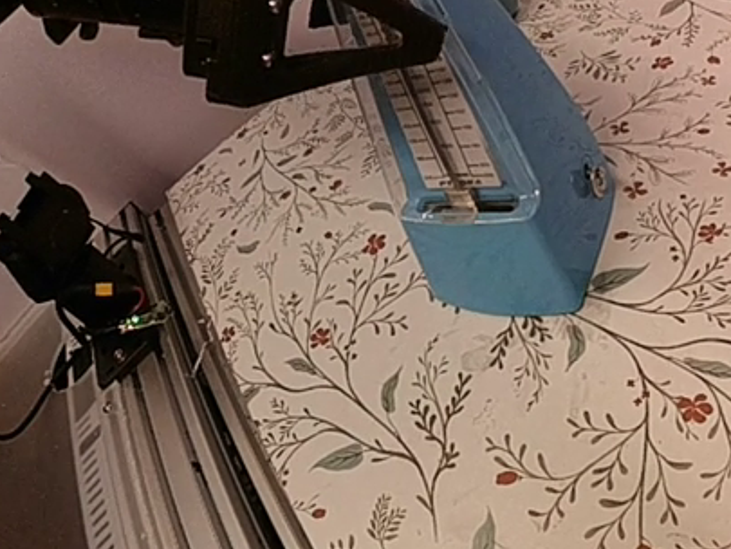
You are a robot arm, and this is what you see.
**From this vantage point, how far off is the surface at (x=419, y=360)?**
0.339 m or so.

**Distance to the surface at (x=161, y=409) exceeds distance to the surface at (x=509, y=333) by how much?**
The surface at (x=161, y=409) is 0.121 m farther back.

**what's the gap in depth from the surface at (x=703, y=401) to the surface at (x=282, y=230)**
About 0.265 m.

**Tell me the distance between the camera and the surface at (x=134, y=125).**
0.706 m or so.

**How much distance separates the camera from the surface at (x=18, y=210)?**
Roughly 0.456 m from the viewpoint.

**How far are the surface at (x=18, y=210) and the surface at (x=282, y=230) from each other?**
Approximately 0.226 m.

